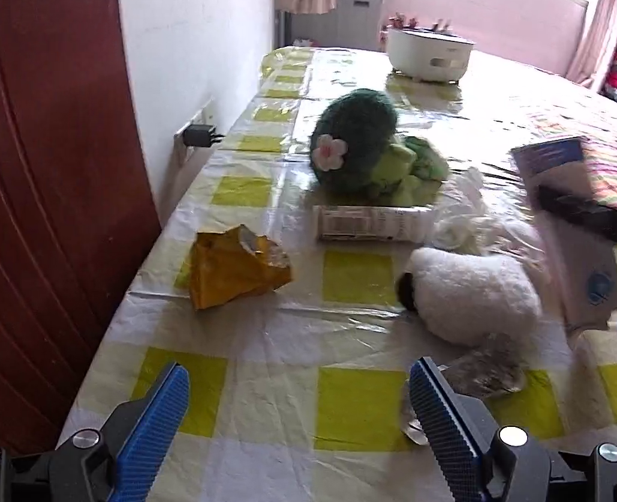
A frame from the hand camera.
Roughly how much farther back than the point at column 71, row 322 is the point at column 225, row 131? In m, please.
Looks like 0.818 meters.
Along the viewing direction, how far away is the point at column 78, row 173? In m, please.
Roughly 0.228 meters from the viewpoint.
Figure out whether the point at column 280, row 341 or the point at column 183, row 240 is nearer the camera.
The point at column 280, row 341 is closest.
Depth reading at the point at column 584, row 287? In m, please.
0.189 meters.
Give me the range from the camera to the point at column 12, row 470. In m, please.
The depth is 0.055 meters.
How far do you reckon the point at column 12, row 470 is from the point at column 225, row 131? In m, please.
Roughly 1.099 meters in a straight line.
